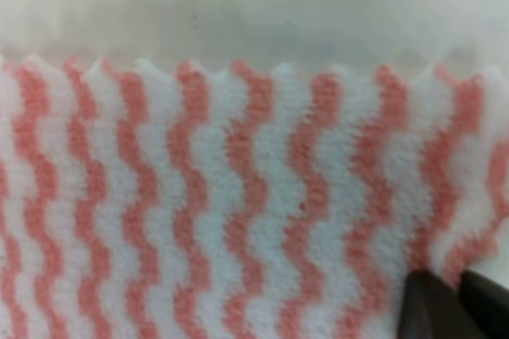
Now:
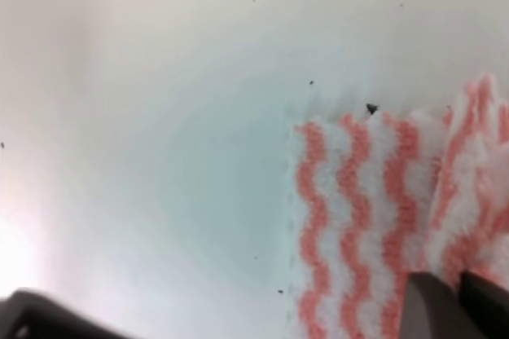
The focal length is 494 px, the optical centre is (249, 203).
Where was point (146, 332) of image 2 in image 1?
out of view
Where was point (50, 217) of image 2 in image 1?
out of view
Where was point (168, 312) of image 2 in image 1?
out of view
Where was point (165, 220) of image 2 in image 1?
out of view
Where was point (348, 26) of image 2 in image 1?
out of view
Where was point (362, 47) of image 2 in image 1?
out of view
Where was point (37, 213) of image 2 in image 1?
out of view
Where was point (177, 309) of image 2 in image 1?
out of view
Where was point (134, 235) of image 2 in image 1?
out of view
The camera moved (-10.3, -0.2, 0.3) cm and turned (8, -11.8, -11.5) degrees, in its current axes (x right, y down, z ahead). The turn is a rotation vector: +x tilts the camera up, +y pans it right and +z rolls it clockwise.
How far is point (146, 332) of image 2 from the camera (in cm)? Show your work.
Match in image 1: out of view, so can't triangulate
Estimated depth ≈ 21.1 cm
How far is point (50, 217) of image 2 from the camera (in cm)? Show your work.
Match in image 1: out of view, so can't triangulate
Estimated depth ≈ 23.4 cm
